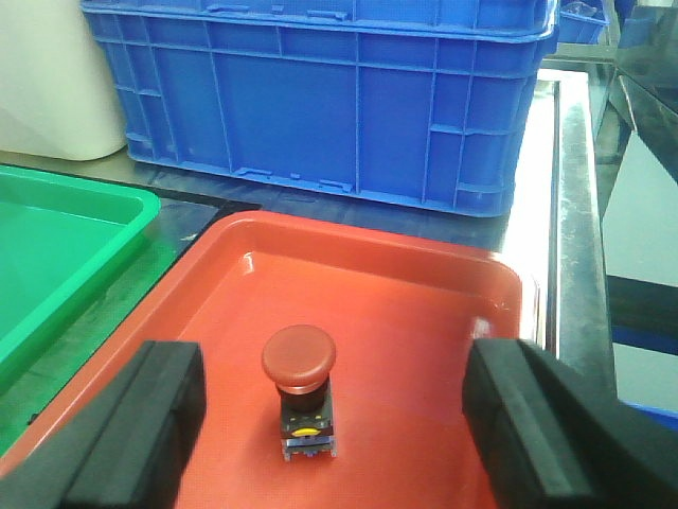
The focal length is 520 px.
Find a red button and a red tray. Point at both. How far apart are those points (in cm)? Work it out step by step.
Red button: pixel (300, 354), depth: about 26.3 cm
Red tray: pixel (404, 302), depth: about 39.7 cm
Difference in the image plane: about 7.0 cm
Depth difference = 39.7 - 26.3 = 13.4 cm
Distance = sqrt(difference in the image plane^2 + depth difference^2) = sqrt(7.0^2 + 13.4^2) = 15.1 cm
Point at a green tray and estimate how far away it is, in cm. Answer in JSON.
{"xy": [69, 230], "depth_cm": 48.8}
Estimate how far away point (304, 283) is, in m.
0.417
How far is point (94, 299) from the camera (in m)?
0.410
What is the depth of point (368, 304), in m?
0.396
